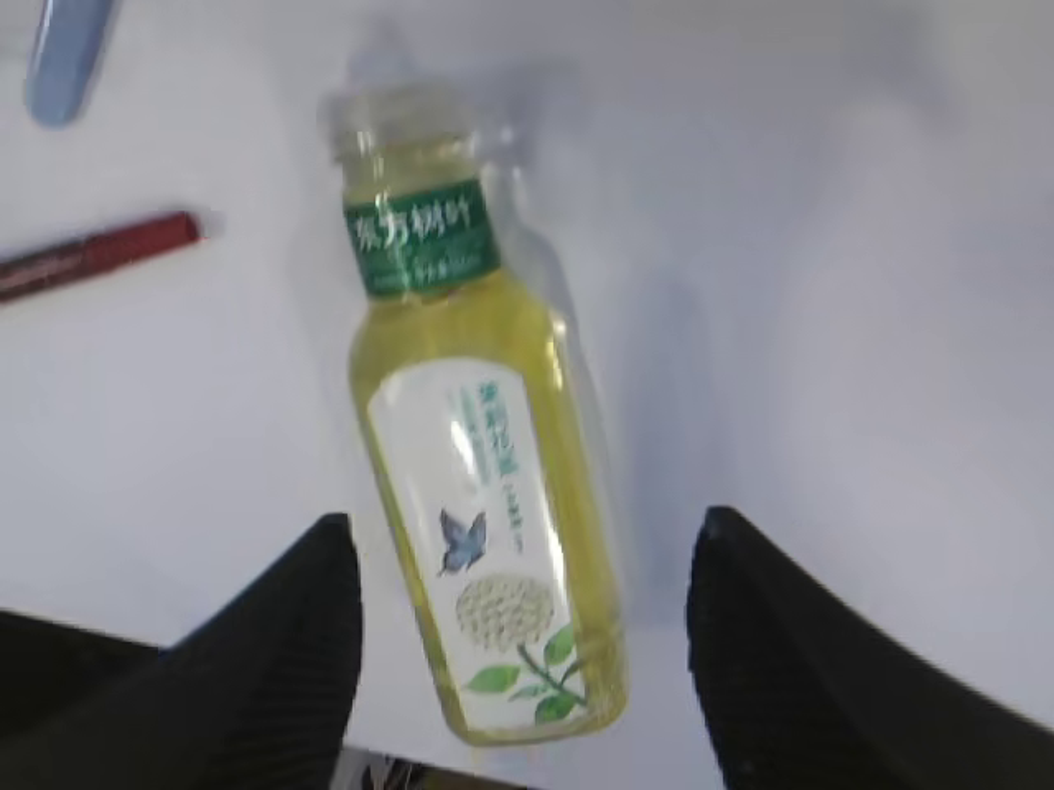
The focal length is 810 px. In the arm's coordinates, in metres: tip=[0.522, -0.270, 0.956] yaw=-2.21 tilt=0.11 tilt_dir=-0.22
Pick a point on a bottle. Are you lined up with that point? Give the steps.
Bottle: at (475, 427)
Going straight down, the gripper lands at: (531, 327)
Error right in the picture ≈ -0.015 m
Error up in the picture ≈ -0.023 m
Picture right, in the arm's axes = (cos(yaw), sin(yaw)) = (cos(-2.21), sin(-2.21)) = (-0.597, -0.803)
Picture up, in the arm's axes = (-sin(yaw), cos(yaw)) = (0.803, -0.597)
Move = error right × picture right + error up × picture up = -0.015 × (-0.597, -0.803) + (-0.023) × (0.803, -0.597) = (-0.010, 0.026) m
New position = tip + move = (0.522, -0.270) + (-0.010, 0.026) = (0.512, -0.244) m
Length of the move = √((-0.010)² + 0.026²) = 0.028 m
Lined up (within 0.02 m)? 0.028 ≥ 0.02, so no
